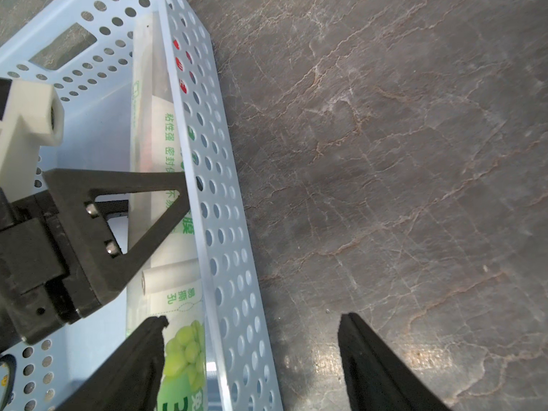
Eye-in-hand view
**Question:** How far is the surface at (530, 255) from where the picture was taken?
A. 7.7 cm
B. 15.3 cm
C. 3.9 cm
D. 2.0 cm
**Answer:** B

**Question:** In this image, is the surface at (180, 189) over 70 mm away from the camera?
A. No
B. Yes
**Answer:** B

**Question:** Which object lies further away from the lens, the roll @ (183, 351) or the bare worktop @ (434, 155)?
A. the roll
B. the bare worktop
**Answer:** B

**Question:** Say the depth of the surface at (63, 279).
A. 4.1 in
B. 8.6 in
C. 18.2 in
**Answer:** A

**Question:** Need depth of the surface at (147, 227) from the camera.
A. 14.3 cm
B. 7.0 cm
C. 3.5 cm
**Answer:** A

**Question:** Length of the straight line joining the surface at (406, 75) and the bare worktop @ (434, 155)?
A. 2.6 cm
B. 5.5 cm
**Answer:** B

